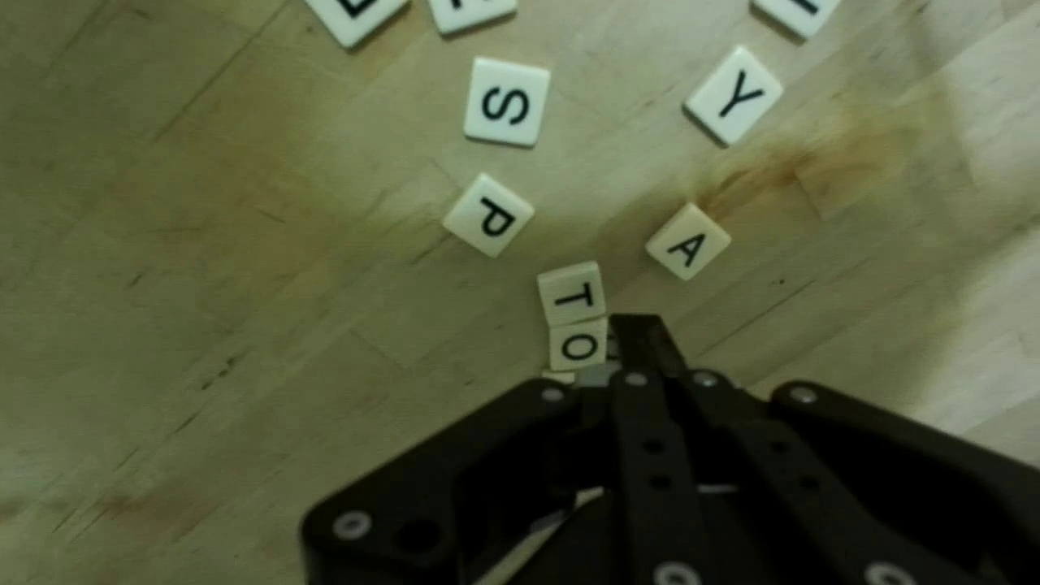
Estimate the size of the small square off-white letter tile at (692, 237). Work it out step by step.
True size ≈ 1.9 cm
Edges: (664, 265), (711, 220)
Apparent size = √((711 − 664)² + (265 − 220)²) = 65 px
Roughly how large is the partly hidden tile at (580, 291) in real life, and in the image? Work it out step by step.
True size ≈ 1.9 cm
Edges: (542, 301), (602, 286)
Apparent size = √((602 − 542)² + (301 − 286)²) = 62 px
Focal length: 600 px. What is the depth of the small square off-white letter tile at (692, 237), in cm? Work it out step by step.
Depth = focal length × true size ÷ apparent size = 600 × 1.9 ÷ 65 = 17.5 cm
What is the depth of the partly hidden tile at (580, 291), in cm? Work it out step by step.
Depth = focal length × true size ÷ apparent size = 600 × 1.9 ÷ 62 = 18.4 cm
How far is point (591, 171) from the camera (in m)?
0.162
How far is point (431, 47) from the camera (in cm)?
13.9
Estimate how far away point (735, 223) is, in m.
0.178
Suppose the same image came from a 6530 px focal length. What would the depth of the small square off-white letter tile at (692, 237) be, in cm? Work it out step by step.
Depth = focal length × true size ÷ apparent size = 6530 × 1.9 ÷ 65 = 190.9 cm
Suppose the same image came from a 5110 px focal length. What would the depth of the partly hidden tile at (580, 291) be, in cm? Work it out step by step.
Depth = focal length × true size ÷ apparent size = 5110 × 1.9 ÷ 62 = 156.6 cm
